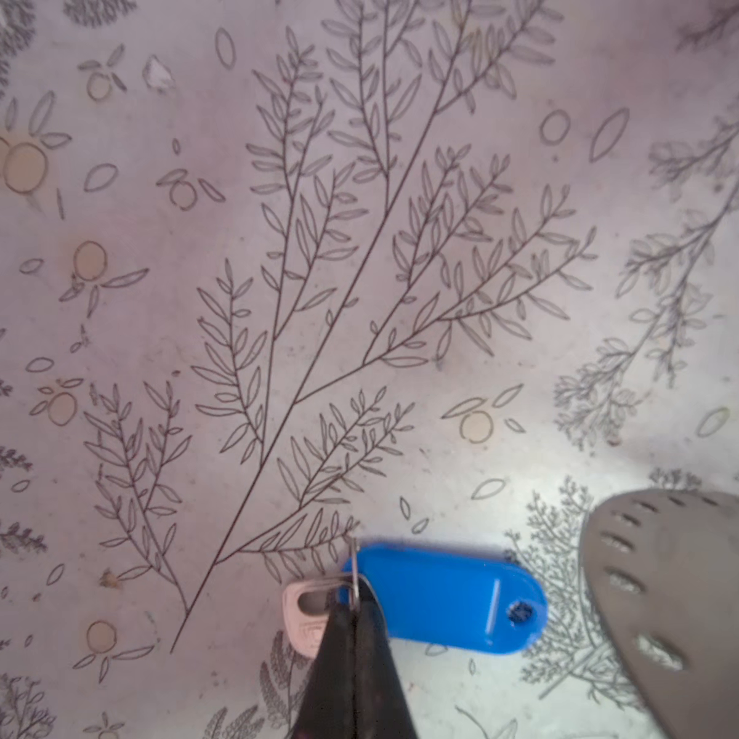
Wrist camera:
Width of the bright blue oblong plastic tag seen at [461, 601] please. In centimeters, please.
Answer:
2.1 centimeters
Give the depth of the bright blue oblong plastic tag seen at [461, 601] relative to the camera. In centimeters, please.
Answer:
9.8 centimeters
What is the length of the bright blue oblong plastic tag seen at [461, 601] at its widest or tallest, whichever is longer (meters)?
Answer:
0.042 meters
